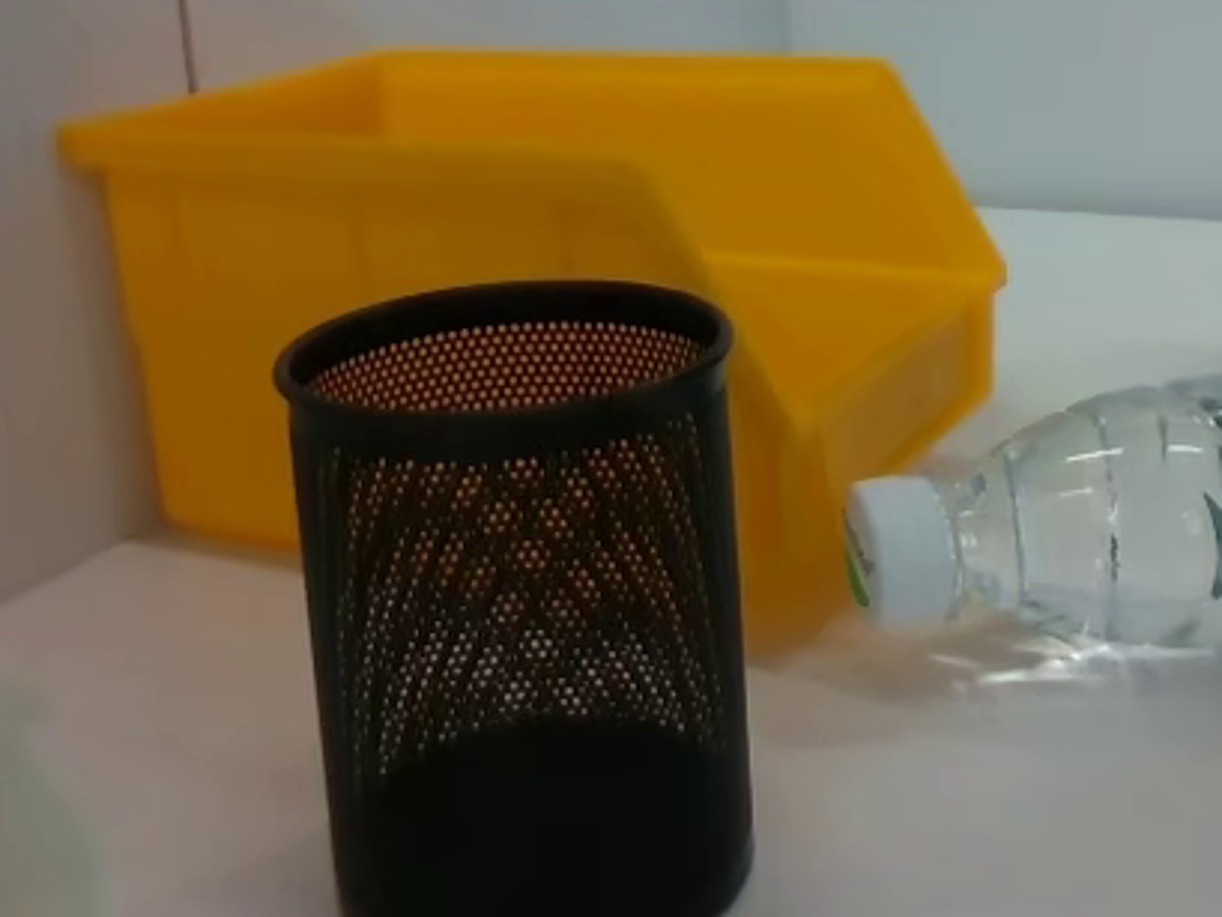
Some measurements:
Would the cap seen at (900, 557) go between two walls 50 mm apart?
yes
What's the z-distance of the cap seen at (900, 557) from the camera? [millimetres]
375
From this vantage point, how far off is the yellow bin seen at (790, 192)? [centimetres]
51.5
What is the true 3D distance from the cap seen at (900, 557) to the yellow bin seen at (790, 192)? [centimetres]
16.0
